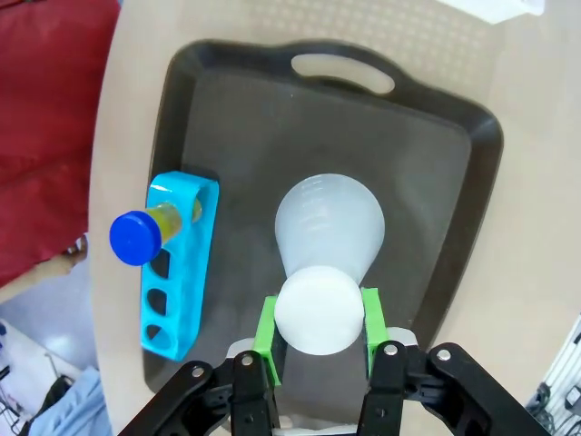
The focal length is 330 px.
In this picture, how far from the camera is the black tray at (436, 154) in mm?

262 mm from the camera.

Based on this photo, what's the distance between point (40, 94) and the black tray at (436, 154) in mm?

Straight line: 383 mm.

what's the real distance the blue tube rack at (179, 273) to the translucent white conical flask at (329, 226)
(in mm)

141 mm

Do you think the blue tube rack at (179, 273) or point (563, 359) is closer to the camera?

The blue tube rack at (179, 273), I think.

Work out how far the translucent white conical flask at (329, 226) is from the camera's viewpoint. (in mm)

That's 179 mm.

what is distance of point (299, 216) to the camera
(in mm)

I'd say 201 mm.

